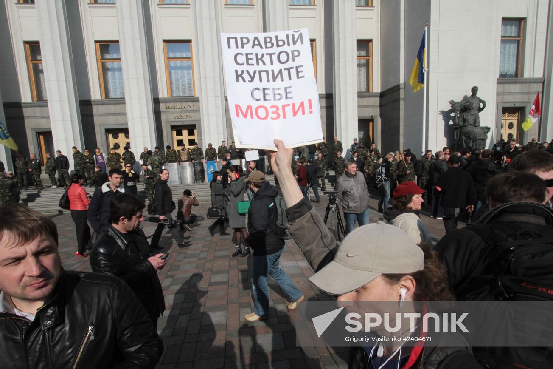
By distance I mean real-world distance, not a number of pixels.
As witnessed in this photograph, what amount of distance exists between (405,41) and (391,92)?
2834 mm

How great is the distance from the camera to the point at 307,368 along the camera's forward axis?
114 inches

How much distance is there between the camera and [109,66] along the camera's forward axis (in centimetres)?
1769

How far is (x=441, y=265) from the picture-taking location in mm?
1281

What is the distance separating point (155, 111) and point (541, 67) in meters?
22.4

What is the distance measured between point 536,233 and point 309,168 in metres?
9.87

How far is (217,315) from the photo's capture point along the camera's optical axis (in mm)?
3918

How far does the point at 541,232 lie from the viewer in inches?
59.3

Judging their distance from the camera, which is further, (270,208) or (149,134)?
(149,134)

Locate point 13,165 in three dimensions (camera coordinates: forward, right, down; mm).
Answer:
(15656, -13565, -966)

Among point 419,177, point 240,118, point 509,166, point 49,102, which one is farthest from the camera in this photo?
point 49,102

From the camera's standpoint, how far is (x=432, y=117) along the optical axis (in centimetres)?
1536

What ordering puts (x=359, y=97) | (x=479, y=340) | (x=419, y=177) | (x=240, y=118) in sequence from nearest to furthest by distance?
(x=479, y=340), (x=240, y=118), (x=419, y=177), (x=359, y=97)

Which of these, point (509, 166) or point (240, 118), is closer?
point (240, 118)

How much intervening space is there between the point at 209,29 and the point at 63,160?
959cm

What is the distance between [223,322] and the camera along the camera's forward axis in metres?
3.75

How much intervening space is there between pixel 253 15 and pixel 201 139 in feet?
25.8

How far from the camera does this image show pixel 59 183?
14777 mm

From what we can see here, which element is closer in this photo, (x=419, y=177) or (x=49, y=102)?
(x=419, y=177)

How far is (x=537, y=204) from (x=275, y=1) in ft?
57.7

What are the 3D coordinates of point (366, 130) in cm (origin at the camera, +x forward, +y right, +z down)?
(2070, 603, -364)

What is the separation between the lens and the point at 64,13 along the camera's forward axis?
1534 centimetres

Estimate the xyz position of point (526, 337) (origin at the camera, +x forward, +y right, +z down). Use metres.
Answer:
(1.25, 1.02, 0.63)
